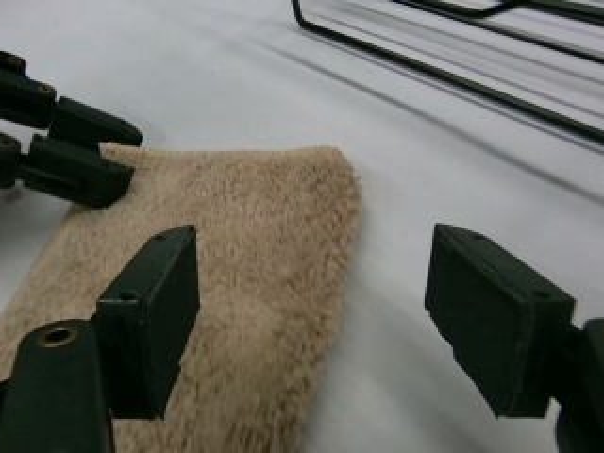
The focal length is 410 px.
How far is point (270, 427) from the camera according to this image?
0.118 m

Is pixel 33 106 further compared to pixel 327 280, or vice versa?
pixel 33 106

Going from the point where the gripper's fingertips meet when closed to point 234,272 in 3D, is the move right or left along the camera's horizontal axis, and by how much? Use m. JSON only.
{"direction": "left", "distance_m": 0.026}

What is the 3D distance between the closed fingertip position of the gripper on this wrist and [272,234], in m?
0.039

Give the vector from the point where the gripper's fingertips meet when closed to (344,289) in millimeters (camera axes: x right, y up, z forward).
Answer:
(13, -16, 35)

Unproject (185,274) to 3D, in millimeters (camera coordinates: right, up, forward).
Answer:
(-25, -10, 88)

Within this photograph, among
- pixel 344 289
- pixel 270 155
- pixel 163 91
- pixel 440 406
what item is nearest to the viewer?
pixel 440 406

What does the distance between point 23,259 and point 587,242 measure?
23.1 cm

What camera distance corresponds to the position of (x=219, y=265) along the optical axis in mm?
146

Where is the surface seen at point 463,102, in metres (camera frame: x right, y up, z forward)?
(0.073, 0.056, 0.189)

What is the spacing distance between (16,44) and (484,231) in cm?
37.0

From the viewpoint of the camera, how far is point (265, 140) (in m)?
0.199

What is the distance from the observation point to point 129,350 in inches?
2.59

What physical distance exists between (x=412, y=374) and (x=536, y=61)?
0.158m

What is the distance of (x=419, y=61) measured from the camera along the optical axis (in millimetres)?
206

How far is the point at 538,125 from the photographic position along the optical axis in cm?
17.4

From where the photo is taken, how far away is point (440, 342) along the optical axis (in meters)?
0.133

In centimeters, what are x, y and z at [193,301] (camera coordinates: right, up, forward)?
(-2.5, -1.7, 9.3)

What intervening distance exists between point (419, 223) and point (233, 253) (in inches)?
2.80

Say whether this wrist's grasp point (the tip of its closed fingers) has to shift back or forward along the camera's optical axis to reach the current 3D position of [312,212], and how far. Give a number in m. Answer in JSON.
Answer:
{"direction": "forward", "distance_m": 0.038}

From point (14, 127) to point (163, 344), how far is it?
0.824 ft

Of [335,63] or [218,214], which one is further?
[335,63]

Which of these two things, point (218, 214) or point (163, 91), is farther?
point (163, 91)

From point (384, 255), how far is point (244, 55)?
0.518 feet

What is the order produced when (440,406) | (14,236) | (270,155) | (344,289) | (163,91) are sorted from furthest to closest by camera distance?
(163,91) → (14,236) → (270,155) → (344,289) → (440,406)

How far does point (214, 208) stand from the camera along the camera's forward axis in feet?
0.529

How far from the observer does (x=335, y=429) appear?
0.124m
